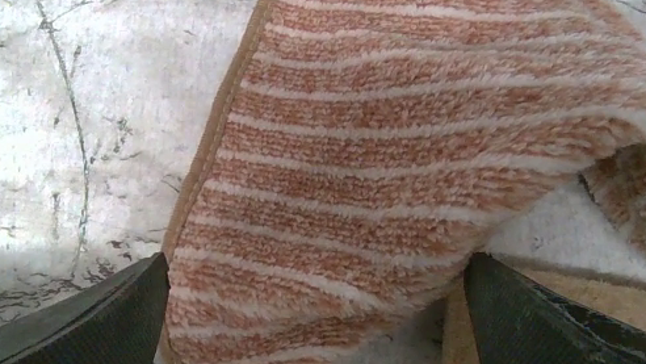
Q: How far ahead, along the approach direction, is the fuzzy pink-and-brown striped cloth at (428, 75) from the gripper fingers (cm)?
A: 4.7
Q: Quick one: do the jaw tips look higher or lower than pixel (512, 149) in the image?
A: lower
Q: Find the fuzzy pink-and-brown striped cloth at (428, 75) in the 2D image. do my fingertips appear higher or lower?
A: lower
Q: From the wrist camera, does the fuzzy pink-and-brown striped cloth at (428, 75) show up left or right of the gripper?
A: right
